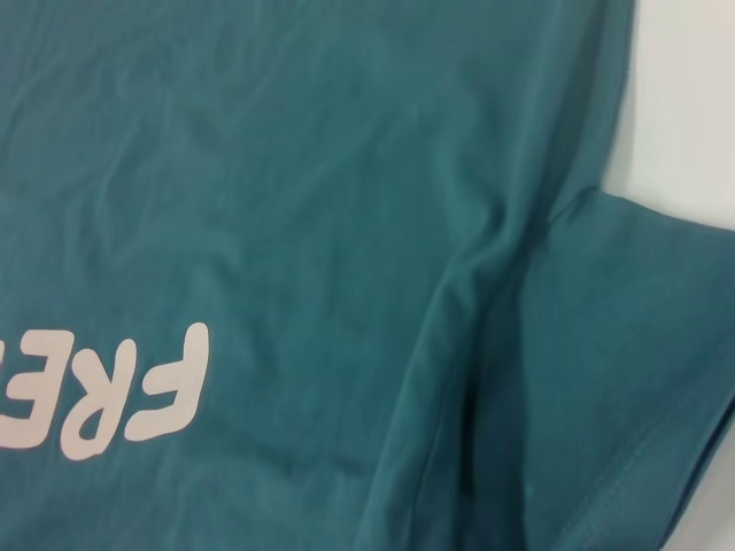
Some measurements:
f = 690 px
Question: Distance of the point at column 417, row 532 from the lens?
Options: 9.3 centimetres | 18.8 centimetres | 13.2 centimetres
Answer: 18.8 centimetres

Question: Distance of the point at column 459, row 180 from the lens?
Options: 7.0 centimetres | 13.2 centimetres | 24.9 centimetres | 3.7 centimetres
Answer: 24.9 centimetres

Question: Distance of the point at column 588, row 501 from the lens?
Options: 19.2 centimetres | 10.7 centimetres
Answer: 19.2 centimetres

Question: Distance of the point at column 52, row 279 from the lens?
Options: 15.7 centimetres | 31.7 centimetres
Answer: 31.7 centimetres

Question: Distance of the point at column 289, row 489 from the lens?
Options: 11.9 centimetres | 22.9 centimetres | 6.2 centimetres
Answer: 22.9 centimetres

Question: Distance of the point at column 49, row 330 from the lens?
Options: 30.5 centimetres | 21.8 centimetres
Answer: 30.5 centimetres

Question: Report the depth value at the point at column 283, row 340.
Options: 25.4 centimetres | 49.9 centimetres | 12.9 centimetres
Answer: 25.4 centimetres

